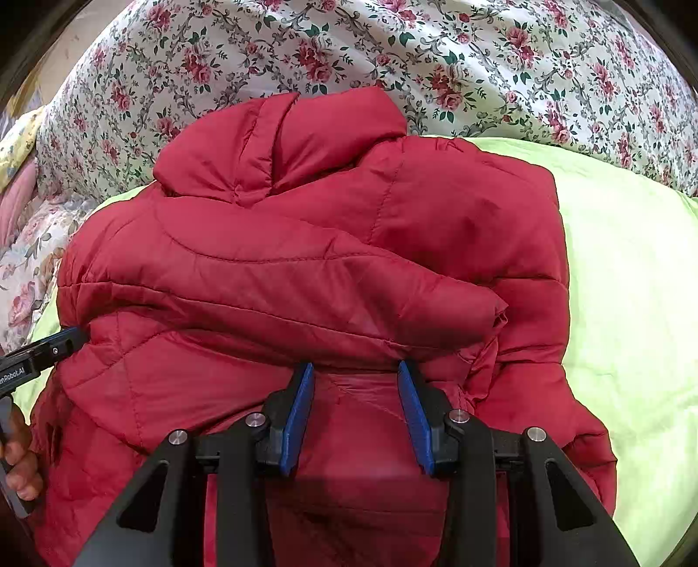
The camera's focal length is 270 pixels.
the point at (183,456) vs the point at (487,300) nearer ... The point at (183,456)
the folded sleeve at (305,287) observed depth ... 10.6 cm
